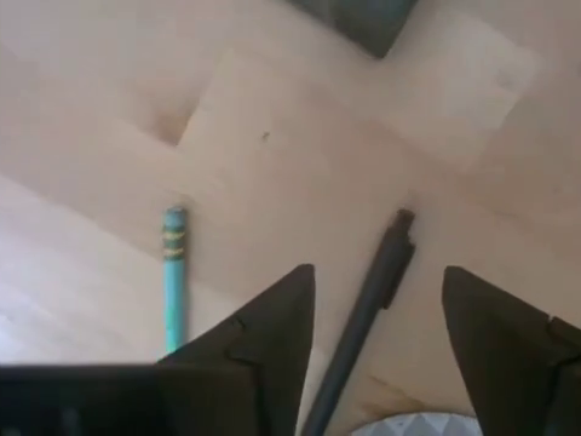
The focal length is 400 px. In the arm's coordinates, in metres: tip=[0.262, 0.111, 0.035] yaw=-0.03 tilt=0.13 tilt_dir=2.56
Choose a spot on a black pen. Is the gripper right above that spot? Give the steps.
Black pen: pixel (368, 297)
Going straight down, the gripper lands at: (388, 239)
Gap right in the picture: about -0.006 m
Gap up in the picture: about -0.023 m
Picture right, in the arm's axes = (cos(yaw), sin(yaw)) = (cos(-0.03), sin(-0.03)) = (1.000, -0.030)
Picture up, in the arm's axes = (-sin(yaw), cos(yaw)) = (0.030, 1.000)
Move = gap right * picture right + gap up * picture up = -0.006 * (1.000, -0.030) + (-0.023) * (0.030, 1.000) = (-0.007, -0.023) m
Goal = tip + move = (0.262, 0.111) + (-0.007, -0.023) = (0.255, 0.088) m
Distance to move = sqrt((-0.007)^2 + (-0.023)^2) = 0.024 m
Lined up (within 0.02 m)? 0.024 >= 0.02, so no
